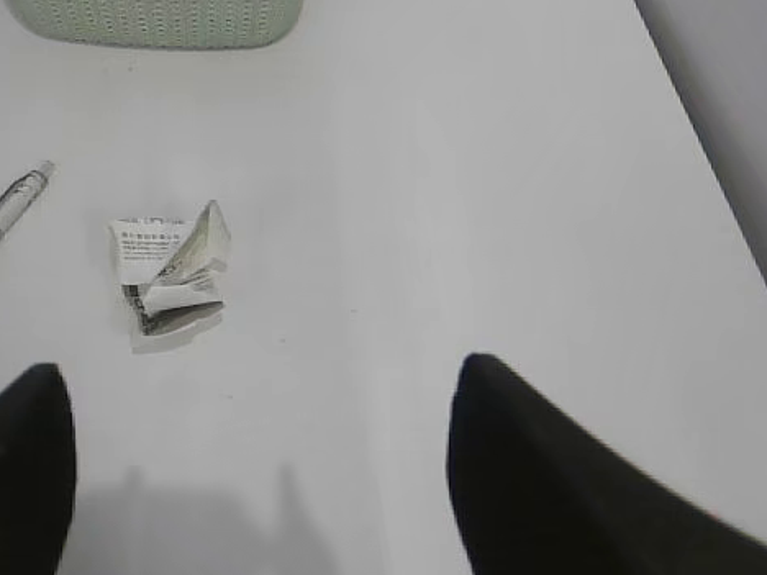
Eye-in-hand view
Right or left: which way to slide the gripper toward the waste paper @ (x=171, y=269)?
left
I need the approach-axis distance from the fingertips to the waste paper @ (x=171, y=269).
0.255 meters
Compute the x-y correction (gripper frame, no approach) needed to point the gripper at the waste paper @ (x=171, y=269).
0.043 meters to the left and 0.097 meters down
